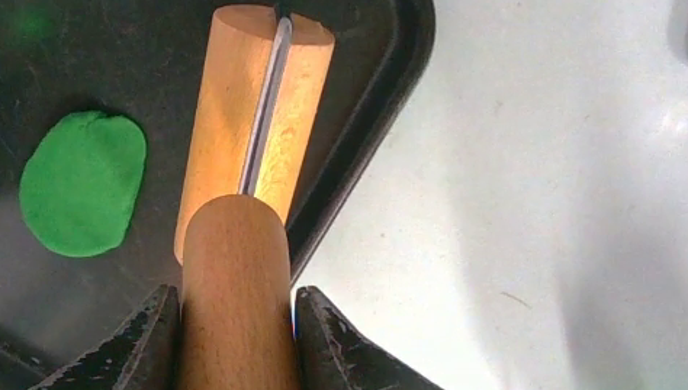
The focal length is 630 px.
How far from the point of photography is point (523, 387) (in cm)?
33.1

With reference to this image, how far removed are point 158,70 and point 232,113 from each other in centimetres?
12.3

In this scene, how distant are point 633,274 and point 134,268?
251mm

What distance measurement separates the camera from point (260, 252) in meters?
0.138

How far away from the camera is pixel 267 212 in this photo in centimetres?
15.3

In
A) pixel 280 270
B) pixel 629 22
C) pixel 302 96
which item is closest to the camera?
pixel 280 270

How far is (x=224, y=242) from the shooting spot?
0.137 m

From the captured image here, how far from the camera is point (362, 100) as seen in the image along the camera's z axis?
286 mm

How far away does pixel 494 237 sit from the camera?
30.2 centimetres

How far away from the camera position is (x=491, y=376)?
0.332m

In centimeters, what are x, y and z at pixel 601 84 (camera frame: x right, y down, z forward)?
(10.1, -4.4, 27.1)

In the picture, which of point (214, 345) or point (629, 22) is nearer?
point (214, 345)

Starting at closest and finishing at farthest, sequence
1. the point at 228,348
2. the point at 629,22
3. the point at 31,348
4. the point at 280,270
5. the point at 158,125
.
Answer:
1. the point at 228,348
2. the point at 280,270
3. the point at 629,22
4. the point at 158,125
5. the point at 31,348

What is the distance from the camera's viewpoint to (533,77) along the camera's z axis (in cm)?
27.3

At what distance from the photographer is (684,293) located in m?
0.299

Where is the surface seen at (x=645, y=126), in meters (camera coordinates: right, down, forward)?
(0.119, -0.027, 0.274)

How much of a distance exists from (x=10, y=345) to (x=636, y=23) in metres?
0.389

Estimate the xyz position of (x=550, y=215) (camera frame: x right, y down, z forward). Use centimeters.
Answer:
(9.0, 1.0, 29.4)

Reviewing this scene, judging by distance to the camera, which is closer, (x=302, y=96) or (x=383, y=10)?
(x=302, y=96)

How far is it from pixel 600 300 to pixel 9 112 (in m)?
0.312

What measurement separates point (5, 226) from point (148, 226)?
9.7cm

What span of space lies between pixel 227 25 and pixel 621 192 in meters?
0.187

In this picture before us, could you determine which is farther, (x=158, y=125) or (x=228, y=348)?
(x=158, y=125)
